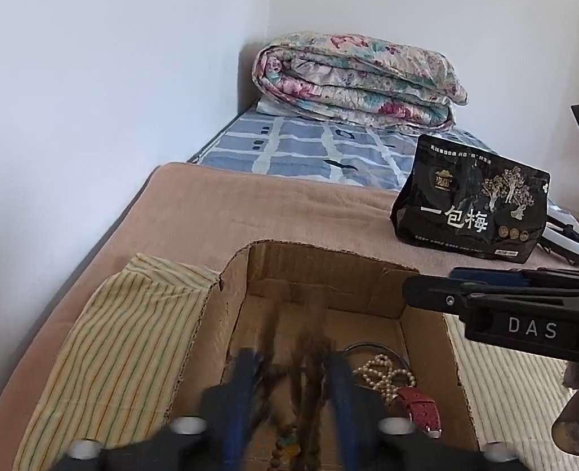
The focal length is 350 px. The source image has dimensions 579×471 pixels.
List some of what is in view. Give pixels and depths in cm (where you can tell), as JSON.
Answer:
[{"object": "open cardboard box", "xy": [402, 286]}, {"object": "red watch strap", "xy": [419, 410], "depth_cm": 17.8}, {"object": "blurred brown wooden bead string", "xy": [309, 362]}, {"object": "black snack bag", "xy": [472, 207], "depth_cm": 43.8}, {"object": "folded floral quilt", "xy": [357, 83], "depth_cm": 107.5}, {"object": "pearl strand", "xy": [382, 373]}]

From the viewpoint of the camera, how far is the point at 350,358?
0.274 metres

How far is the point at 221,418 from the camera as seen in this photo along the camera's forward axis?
0.078 meters

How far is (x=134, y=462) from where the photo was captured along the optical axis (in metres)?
0.062

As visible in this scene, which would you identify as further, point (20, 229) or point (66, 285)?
point (66, 285)

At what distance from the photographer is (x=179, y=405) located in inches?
6.55

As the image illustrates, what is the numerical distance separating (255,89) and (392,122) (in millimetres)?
546

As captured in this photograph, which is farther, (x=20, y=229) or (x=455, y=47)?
(x=455, y=47)

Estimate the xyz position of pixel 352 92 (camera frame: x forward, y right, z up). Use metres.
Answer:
(1.091, 0.209, 0.484)

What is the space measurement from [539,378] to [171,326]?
0.369m

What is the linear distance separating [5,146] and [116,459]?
28.4 cm

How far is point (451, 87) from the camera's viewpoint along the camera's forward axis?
3.323 feet

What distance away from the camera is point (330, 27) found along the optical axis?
1368 millimetres

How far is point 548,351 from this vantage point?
94mm

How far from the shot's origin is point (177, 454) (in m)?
0.062

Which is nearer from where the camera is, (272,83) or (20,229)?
(20,229)

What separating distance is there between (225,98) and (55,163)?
0.726 metres

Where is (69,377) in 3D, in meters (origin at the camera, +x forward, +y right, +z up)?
(0.220, -0.177, -0.109)
